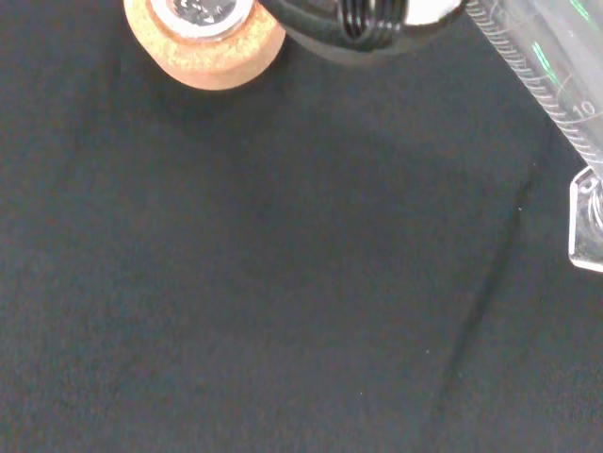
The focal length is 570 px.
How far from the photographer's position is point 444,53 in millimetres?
306

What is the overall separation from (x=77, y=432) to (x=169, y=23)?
210 millimetres

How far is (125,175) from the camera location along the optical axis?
12.06 inches

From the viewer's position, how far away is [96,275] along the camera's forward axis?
30.3 centimetres

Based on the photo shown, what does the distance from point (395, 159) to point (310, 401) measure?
133mm

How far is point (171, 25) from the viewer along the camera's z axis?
276 mm

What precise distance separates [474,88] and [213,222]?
15.4cm

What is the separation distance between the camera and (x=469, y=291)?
297 millimetres

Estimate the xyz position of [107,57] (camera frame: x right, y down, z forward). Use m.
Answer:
(-0.105, -0.091, 0.311)

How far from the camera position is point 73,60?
0.311m

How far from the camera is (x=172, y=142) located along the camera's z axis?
30.7 centimetres

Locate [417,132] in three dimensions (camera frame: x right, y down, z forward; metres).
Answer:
(0.060, -0.050, 0.303)

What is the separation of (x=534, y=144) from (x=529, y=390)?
0.411 ft

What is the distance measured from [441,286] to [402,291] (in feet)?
0.065

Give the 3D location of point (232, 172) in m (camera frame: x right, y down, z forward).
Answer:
(-0.038, -0.029, 0.305)

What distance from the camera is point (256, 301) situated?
0.300 metres

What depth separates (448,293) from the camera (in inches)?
11.70

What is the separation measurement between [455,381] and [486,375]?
0.052 feet
